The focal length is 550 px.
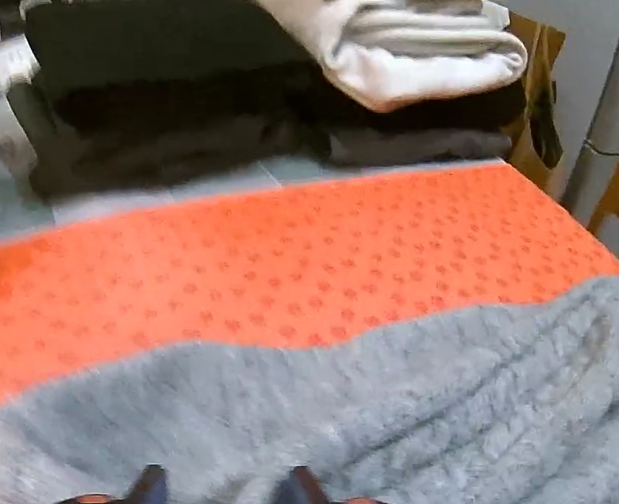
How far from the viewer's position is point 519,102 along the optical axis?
614mm

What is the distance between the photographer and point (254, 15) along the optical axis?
0.478m

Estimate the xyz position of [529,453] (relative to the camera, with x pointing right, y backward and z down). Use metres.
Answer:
(0.110, -0.243, 0.092)

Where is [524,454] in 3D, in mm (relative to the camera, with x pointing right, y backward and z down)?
(107, -242, 93)

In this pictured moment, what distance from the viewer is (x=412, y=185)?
1.796 ft

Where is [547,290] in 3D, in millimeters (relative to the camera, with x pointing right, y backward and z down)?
(206, -449, 26)

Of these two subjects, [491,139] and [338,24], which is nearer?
[338,24]

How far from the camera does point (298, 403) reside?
0.896 feet

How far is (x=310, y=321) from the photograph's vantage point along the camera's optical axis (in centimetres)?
36.9

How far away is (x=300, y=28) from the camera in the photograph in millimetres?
484

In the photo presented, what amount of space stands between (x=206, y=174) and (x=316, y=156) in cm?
12.1

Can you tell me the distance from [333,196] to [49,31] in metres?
0.296

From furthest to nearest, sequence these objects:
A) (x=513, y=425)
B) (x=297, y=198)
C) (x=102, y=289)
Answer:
(x=297, y=198) > (x=102, y=289) > (x=513, y=425)

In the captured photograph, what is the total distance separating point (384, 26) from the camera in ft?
1.642

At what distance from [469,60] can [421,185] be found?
14.8 centimetres

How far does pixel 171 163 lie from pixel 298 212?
0.115m

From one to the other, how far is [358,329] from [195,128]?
21.4 centimetres

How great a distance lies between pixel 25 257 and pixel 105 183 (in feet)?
0.323

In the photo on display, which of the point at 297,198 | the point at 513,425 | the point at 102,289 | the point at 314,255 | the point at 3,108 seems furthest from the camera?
the point at 3,108

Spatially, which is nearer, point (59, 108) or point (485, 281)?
point (59, 108)

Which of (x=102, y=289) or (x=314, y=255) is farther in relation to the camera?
(x=314, y=255)

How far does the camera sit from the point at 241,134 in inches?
18.59

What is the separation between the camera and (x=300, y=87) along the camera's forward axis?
1.527 feet
